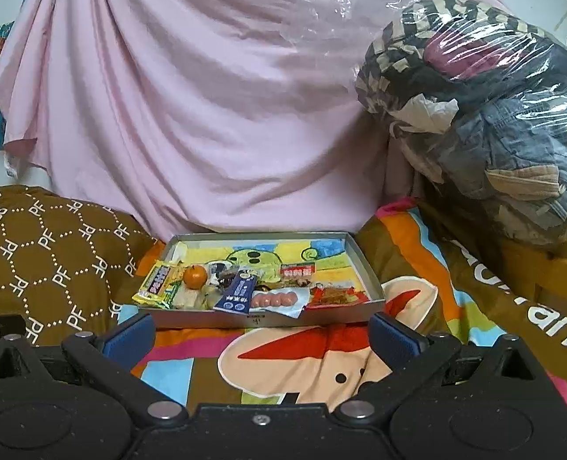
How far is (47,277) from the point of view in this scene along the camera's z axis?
15.89 inches

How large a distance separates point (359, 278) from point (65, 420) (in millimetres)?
539

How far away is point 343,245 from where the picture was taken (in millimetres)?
654

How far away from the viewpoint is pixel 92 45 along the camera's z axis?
0.533 m

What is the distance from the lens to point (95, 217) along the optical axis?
525mm

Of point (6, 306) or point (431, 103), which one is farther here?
point (431, 103)

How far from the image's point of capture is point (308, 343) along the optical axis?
41.4 cm

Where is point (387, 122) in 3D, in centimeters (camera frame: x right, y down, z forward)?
(18.8, -19.3, 54.8)

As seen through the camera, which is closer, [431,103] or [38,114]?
[431,103]

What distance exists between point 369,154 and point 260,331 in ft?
1.536

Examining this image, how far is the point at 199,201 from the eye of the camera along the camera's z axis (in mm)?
633

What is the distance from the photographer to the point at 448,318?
39.3 centimetres

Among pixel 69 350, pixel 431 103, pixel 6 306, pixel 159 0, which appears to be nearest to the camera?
pixel 69 350

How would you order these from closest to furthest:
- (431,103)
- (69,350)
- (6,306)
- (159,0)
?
1. (69,350)
2. (6,306)
3. (431,103)
4. (159,0)

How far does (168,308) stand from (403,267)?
0.357 m

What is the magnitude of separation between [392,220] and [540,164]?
0.295m

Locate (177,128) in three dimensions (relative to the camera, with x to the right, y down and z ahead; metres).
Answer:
(-0.213, -0.208, 0.623)

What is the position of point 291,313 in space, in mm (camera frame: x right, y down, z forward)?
(11, 105, 406)

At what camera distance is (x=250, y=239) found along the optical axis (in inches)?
25.78

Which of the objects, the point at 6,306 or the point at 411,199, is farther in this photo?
the point at 411,199

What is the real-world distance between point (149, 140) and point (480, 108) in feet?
1.981

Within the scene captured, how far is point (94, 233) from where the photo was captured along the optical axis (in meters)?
0.499

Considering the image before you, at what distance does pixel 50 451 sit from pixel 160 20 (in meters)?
0.750
